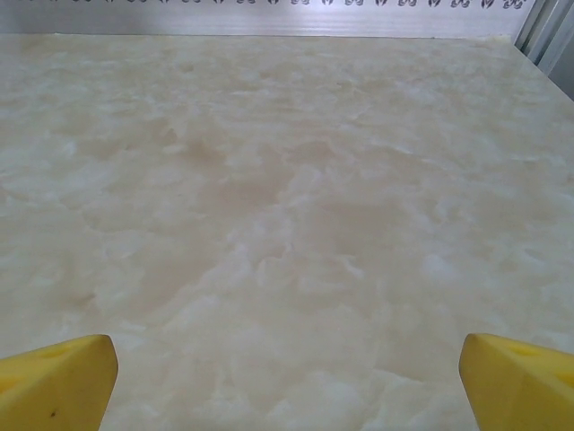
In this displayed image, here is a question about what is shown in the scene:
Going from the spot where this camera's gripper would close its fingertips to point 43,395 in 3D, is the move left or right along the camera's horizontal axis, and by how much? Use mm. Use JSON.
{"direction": "left", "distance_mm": 48}

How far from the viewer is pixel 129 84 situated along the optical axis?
1.087 ft

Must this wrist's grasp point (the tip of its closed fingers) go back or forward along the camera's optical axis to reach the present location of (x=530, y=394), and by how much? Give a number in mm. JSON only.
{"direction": "back", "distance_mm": 24}

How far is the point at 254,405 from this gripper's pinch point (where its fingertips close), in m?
0.076

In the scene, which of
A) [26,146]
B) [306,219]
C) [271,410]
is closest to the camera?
[271,410]

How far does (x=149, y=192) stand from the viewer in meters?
0.237

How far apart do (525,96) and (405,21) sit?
160 millimetres

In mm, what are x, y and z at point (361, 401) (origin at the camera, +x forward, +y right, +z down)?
(154, 33, 80)

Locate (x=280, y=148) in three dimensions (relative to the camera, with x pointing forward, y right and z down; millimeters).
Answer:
(272, -5, -54)

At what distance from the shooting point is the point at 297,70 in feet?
1.173

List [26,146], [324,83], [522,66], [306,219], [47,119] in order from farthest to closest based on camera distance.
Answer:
[522,66]
[324,83]
[47,119]
[26,146]
[306,219]

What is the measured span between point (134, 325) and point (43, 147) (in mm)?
179

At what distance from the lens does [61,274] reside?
7.61 inches

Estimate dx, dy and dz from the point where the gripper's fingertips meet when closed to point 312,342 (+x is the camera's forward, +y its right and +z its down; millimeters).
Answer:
(78, 12, 24)

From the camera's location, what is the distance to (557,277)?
19.9 cm

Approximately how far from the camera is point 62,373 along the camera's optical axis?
0.073 metres

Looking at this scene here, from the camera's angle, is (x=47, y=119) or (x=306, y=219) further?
(x=47, y=119)

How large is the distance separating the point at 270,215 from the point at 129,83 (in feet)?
0.707

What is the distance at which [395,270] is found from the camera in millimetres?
200

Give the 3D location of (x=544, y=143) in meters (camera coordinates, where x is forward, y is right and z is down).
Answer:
(0.285, 0.210, -0.062)

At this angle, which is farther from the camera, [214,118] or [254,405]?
[214,118]

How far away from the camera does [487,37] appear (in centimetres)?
41.8

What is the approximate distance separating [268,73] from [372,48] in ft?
0.431

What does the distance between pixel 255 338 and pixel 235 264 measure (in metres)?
0.046

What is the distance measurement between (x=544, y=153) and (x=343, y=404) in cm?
25.3

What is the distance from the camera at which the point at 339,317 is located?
0.180 metres

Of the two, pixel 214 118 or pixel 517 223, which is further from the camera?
pixel 214 118
